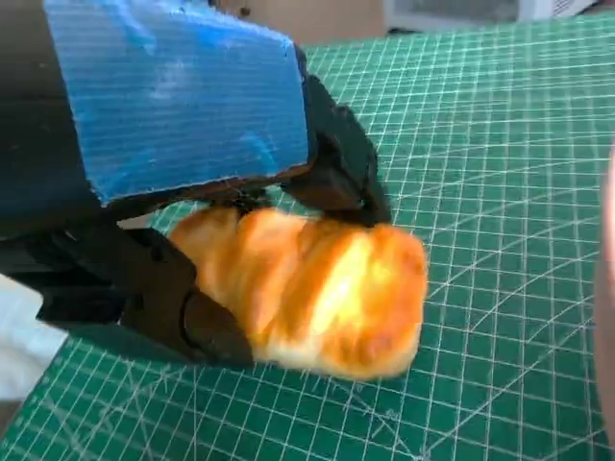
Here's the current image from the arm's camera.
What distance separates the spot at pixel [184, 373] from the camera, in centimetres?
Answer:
Around 16.9 cm.
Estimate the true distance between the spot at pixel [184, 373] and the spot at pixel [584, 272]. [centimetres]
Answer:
~17.1 cm
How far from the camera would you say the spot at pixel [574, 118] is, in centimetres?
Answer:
It's 19.0 cm away.
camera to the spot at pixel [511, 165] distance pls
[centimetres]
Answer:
The spot at pixel [511, 165] sits about 18.4 cm away.
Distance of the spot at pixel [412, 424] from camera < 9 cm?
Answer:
No.
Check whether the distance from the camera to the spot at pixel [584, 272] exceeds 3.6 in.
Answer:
Yes.
